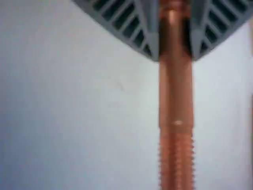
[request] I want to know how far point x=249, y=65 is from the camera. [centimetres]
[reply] I'd say 12.5 centimetres.
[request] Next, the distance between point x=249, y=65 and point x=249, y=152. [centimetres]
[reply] My estimate is 6.5 centimetres.
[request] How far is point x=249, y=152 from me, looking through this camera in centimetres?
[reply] 13.6 centimetres from the camera.
